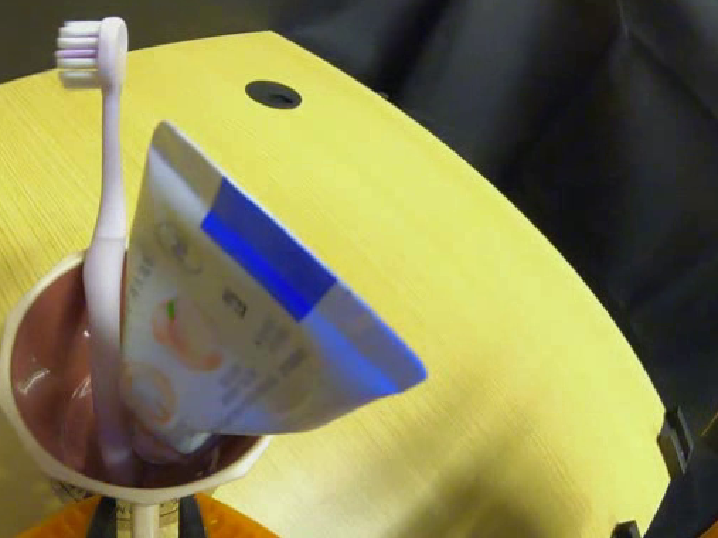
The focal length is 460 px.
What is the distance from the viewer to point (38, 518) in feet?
0.444

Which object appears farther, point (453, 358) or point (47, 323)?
point (453, 358)

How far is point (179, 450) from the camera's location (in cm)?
9.9

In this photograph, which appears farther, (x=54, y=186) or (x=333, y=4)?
(x=333, y=4)

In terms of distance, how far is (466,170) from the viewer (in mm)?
491

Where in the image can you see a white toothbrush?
(108, 203)

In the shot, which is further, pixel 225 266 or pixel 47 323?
pixel 47 323

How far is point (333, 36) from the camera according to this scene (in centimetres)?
55.2

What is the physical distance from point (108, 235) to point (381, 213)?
0.942 ft

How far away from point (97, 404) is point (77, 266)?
0.044 metres

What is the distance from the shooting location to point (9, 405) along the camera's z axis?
74mm

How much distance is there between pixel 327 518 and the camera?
207 mm

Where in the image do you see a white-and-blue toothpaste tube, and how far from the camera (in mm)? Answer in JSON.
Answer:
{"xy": [240, 317], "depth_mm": 68}

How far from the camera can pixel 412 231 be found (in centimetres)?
38.2

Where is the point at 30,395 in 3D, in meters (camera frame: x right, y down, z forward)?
(-0.078, 0.036, 0.085)

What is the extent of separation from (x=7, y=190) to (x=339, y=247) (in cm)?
23.3

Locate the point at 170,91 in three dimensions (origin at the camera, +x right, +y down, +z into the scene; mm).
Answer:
(-149, -183, 349)

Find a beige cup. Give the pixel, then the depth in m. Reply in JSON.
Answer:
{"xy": [55, 374], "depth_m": 0.100}

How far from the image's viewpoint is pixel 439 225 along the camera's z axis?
404 mm

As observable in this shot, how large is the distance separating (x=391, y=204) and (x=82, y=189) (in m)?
0.247
